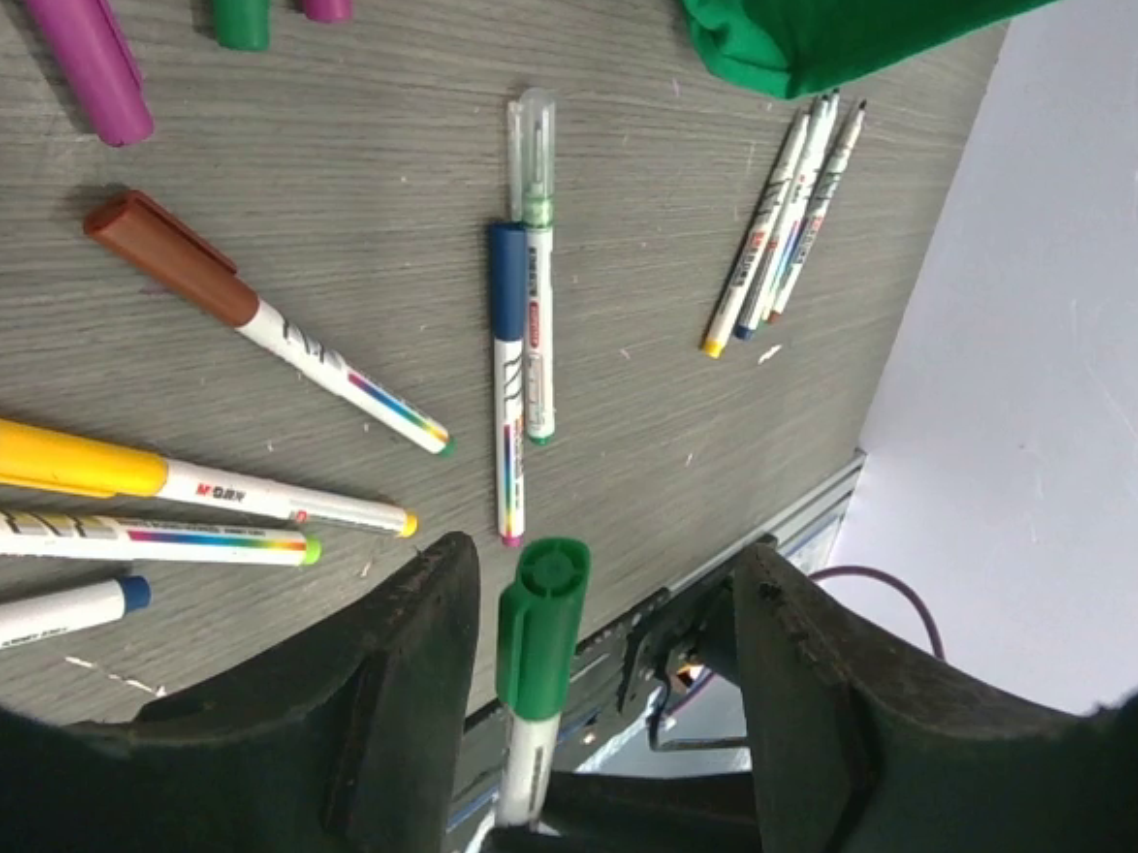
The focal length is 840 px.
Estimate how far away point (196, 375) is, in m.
0.211
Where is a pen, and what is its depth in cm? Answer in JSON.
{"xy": [134, 225], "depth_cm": 17.4}
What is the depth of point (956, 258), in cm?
72.9
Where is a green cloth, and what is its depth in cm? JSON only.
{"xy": [795, 31], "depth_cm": 31.4}
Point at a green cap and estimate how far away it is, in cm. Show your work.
Location: (539, 607)
Edge pixels: (500, 620), (576, 634)
Size in pixels = √((576 - 500)² + (634 - 620)²) = 77 px
Real size ≈ 1.3 cm
Distance = focal length × real size / size in pixels = 840 × 1.3 / 77 = 14.2 cm
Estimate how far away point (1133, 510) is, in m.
0.706
